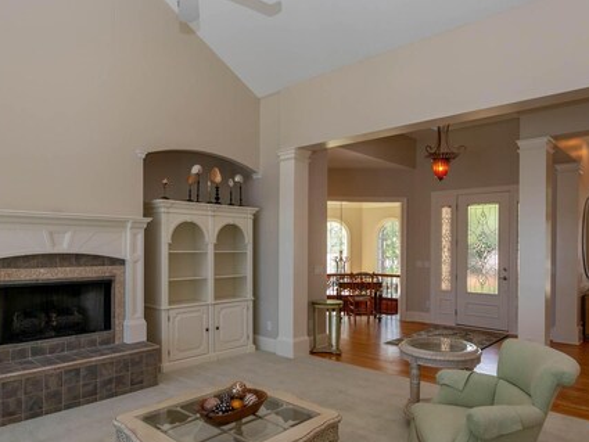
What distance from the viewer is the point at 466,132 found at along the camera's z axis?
27.3ft

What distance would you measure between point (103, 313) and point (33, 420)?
4.15 feet

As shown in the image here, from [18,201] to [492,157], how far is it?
7169mm

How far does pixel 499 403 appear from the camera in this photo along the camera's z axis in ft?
9.01

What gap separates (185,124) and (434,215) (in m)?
5.15

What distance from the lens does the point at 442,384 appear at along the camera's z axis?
3.01 m

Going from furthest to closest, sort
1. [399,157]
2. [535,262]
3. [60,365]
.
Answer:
[399,157] > [535,262] > [60,365]

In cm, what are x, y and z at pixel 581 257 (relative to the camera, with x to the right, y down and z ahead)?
(450, 57, 702)

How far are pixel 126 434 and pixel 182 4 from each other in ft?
9.64

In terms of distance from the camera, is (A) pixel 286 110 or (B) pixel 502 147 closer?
(A) pixel 286 110

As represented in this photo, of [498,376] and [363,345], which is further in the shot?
[363,345]

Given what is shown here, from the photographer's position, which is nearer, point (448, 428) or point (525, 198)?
point (448, 428)

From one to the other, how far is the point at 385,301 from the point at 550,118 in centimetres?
510

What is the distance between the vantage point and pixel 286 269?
232 inches

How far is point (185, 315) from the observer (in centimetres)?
536

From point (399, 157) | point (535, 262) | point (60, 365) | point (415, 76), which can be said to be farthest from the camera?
point (399, 157)

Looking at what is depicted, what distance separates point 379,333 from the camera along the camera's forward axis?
741 cm

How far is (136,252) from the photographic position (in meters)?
4.88

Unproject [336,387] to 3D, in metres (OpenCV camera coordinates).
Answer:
(0.43, 1.71, 4.53)

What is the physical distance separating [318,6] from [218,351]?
13.6 feet

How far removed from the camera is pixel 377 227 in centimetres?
1413

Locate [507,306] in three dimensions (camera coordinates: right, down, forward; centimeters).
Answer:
(364, 147, 758)

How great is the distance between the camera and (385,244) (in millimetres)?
13997
